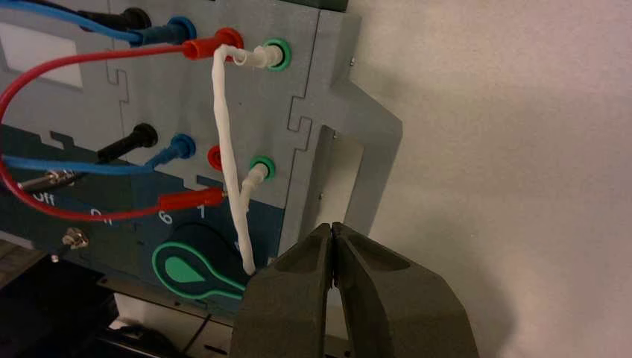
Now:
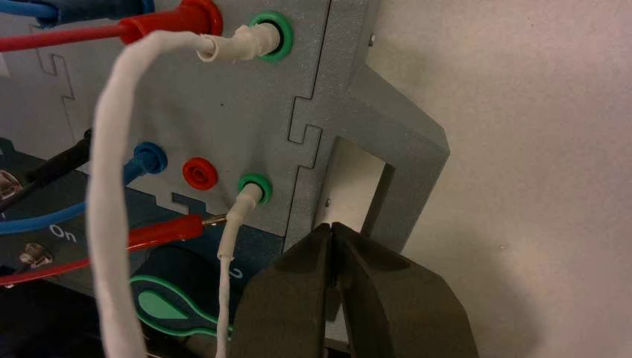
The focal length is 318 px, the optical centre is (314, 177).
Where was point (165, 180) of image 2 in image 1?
[192, 165]
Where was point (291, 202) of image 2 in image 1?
[290, 179]
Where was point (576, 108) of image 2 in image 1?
[516, 114]
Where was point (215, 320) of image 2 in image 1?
[230, 279]
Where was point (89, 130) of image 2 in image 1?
[137, 125]
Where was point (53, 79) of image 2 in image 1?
[114, 87]
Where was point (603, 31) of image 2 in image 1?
[526, 55]
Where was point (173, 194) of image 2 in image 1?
[197, 176]
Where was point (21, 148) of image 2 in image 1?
[80, 143]
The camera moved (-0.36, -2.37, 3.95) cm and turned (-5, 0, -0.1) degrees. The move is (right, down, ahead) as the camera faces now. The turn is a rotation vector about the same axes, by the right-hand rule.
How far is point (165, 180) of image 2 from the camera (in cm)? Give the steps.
In image 1: (192, 165)
Lens distortion: small
Corrected for the turn = (192, 165) rotated by (5, 0, 0.1) degrees = (191, 137)
Disparity in y = 137 − 180 = -43 px
Pixels from centre = 137 − 177 = -40 px
Depth = (focal length × move down − pixels from centre × move ahead) ÷ disparity = (318 × (-2.37) − (-40) × 3.95) ÷ (-43) = (-753.66 − (-158)) ÷ (-43) = -595.66 ÷ (-43) = 13.9 cm
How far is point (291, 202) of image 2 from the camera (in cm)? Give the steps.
In image 1: (290, 179)
Lens distortion: small
Corrected for the turn = (290, 179) rotated by (5, 0, 0.1) degrees = (290, 151)
Disparity in y = 151 − 202 = -51 px
Pixels from centre = 151 − 177 = -26 px
Depth = (focal length × move down − pixels from centre × move ahead) ÷ disparity = (318 × (-2.37) − (-26) × 3.95) ÷ (-51) = (-753.66 − (-102.7)) ÷ (-51) = -650.96 ÷ (-51) = 12.8 cm
